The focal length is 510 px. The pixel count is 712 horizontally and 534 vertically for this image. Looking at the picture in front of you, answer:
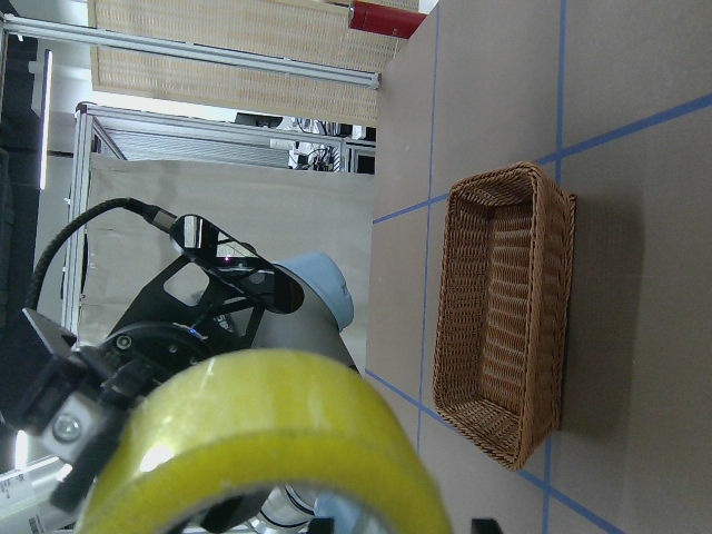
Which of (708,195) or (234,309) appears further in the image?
(708,195)

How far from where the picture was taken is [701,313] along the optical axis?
1.401ft

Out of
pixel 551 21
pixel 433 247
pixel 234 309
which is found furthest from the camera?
pixel 433 247

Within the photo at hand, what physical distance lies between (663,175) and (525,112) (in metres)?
0.26

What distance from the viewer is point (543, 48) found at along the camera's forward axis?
2.181 feet

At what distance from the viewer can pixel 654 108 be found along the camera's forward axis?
1.590ft

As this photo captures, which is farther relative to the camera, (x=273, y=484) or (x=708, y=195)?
(x=708, y=195)

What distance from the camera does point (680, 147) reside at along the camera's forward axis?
0.46 metres

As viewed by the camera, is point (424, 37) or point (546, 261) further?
point (424, 37)

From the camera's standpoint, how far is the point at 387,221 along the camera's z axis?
1.28 metres

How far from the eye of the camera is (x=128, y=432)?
0.557 feet

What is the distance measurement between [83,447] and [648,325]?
1.567ft

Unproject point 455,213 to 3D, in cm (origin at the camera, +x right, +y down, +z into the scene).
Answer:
(14.7, -7.7, 76.0)

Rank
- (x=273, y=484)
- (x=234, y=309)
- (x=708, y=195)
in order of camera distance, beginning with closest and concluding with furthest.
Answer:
(x=273, y=484), (x=234, y=309), (x=708, y=195)

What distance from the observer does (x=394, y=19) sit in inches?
48.59

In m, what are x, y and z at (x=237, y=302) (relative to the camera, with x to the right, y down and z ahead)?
(-0.074, 0.023, 0.320)

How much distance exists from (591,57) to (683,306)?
0.983 feet

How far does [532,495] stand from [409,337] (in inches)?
18.74

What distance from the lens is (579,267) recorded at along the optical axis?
0.58 metres

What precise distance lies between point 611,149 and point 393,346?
2.428 feet

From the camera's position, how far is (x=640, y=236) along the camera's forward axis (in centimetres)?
49.5

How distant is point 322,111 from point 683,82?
5.092 ft

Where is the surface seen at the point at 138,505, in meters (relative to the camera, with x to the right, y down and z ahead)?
(-0.062, 0.069, 0.147)
